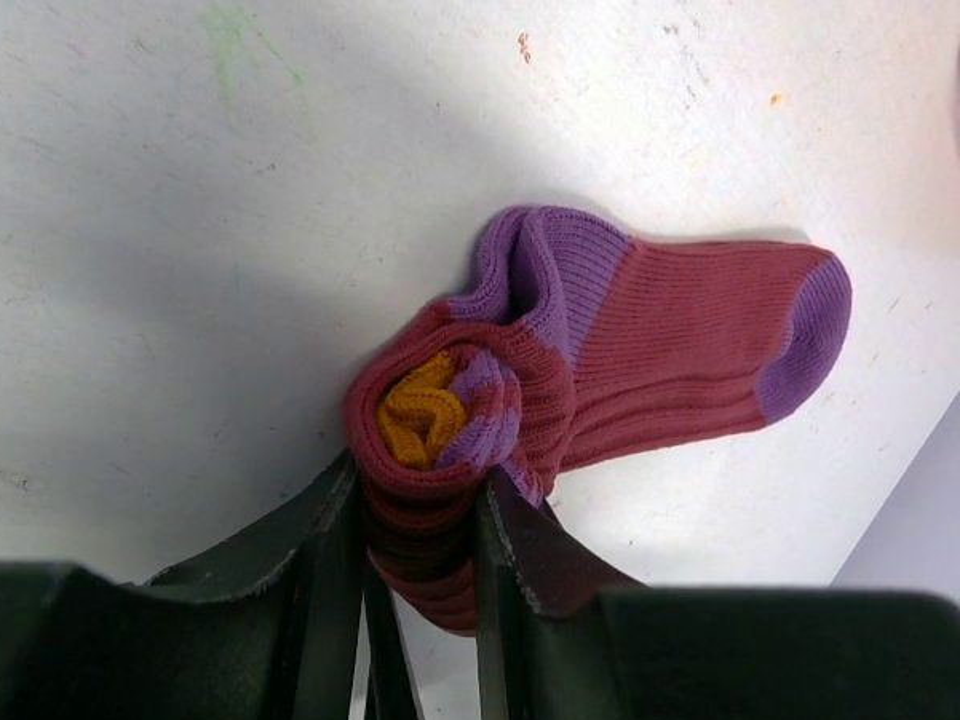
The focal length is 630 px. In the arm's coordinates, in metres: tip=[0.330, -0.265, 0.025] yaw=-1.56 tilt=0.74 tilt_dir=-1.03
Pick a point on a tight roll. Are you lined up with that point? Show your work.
Tight roll: pixel (446, 428)
Spot straight below the gripper: (421, 461)
Offset right in the image: about 0.000 m
Offset up in the image: about 0.014 m
Image right, in the arm's axes = (cos(yaw), sin(yaw)) = (cos(-1.56), sin(-1.56)) = (0.011, -1.000)
Image up, in the arm's axes = (-sin(yaw), cos(yaw)) = (1.000, 0.011)
Move = offset right * image right + offset up * image up = 0.000 * (0.011, -1.000) + 0.014 * (1.000, 0.011) = (0.014, 0.000) m
Goal = tip + move = (0.330, -0.265) + (0.014, 0.000) = (0.344, -0.265) m
Distance to move = sqrt(0.014^2 + 0.000^2) = 0.014 m
Lined up (within 0.02 m)? 0.014 < 0.02, so yes
